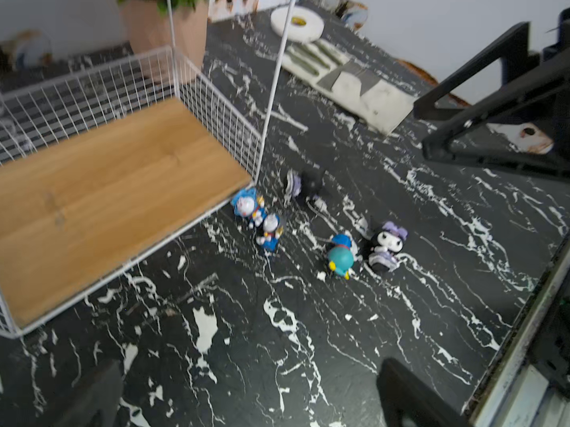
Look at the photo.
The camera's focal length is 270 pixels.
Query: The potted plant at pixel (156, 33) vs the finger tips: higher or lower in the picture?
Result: higher
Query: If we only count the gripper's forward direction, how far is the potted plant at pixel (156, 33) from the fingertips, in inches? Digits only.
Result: 14.5
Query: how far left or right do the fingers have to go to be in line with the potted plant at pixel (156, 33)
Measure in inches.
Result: 5.0 left
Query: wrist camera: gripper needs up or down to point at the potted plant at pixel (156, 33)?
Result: up
